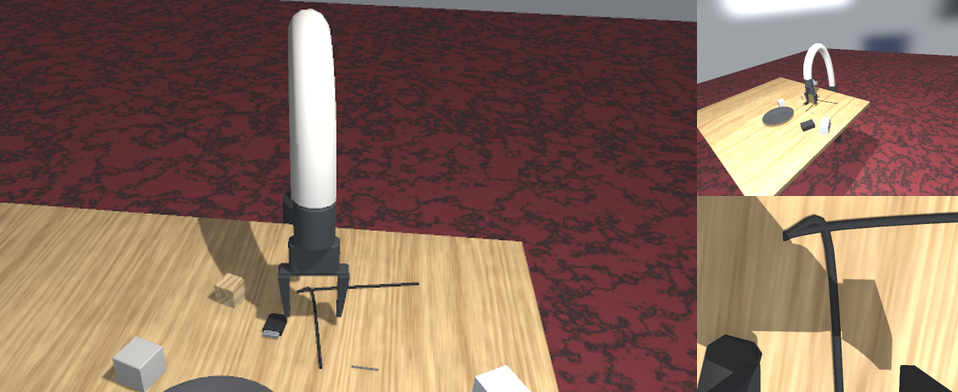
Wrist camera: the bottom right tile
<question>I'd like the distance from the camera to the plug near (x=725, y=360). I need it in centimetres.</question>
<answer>14.3 cm.</answer>
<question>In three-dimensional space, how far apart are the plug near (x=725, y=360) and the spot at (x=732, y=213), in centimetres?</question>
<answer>8.2 cm.</answer>
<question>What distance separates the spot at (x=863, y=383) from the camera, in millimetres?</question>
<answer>155 mm.</answer>
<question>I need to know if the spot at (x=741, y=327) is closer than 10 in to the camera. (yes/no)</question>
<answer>Yes.</answer>
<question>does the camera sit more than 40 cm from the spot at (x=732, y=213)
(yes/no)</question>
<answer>No.</answer>
